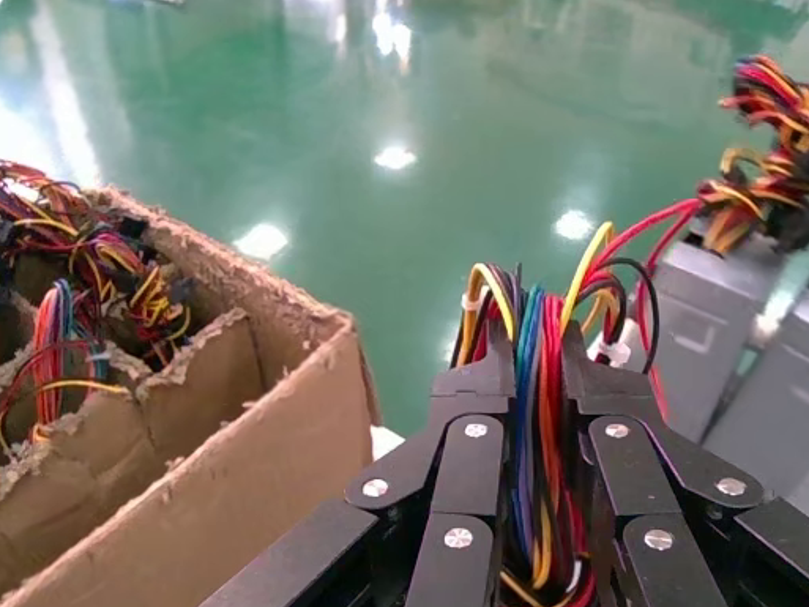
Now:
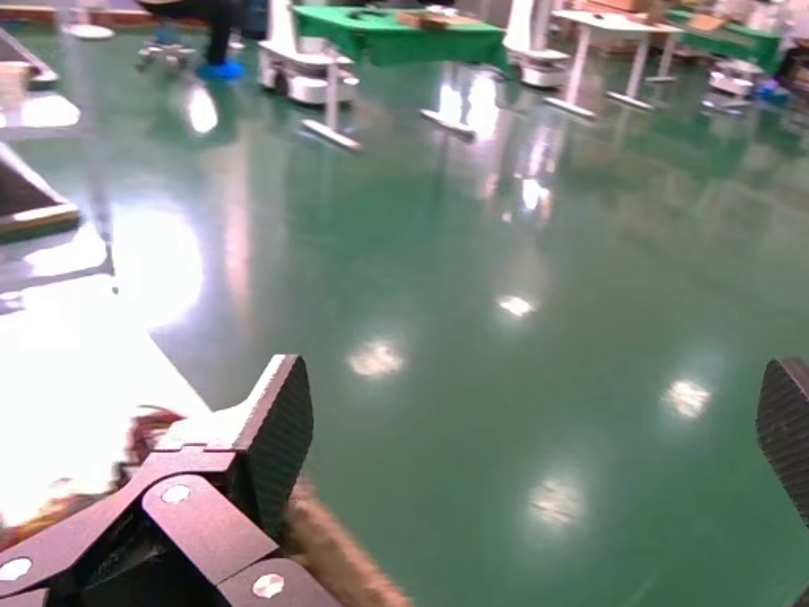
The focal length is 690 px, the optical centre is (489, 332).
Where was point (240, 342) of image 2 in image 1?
hidden
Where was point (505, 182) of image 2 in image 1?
[354, 22]
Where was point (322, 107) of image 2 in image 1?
out of view
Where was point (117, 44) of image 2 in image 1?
out of view
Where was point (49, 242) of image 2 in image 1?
out of view
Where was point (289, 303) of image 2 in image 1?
[145, 175]
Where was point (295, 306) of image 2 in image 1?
[153, 177]
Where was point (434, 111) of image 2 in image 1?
out of view
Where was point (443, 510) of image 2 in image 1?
hidden
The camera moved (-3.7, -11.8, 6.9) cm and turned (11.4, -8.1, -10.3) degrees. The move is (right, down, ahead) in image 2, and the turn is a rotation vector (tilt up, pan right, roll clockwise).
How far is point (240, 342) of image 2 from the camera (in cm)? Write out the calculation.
Same point in image 1: hidden, so can't triangulate
Depth ≈ 221.9 cm
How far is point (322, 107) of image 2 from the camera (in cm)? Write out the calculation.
Same point in image 1: out of view, so can't triangulate
Depth ≈ 450.7 cm
